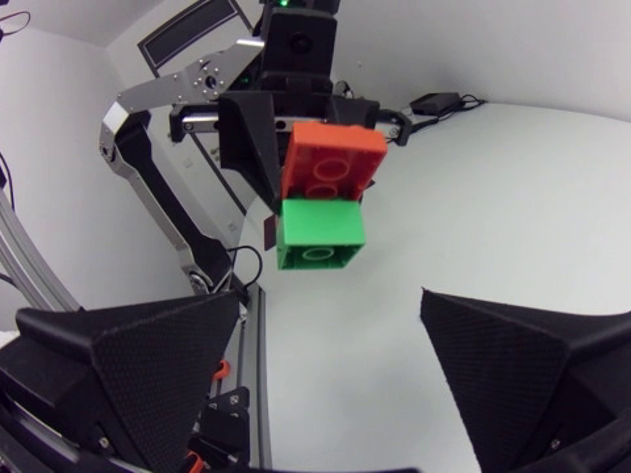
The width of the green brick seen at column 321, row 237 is 3.2 centimeters.
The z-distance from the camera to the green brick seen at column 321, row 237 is 10.8 centimeters.
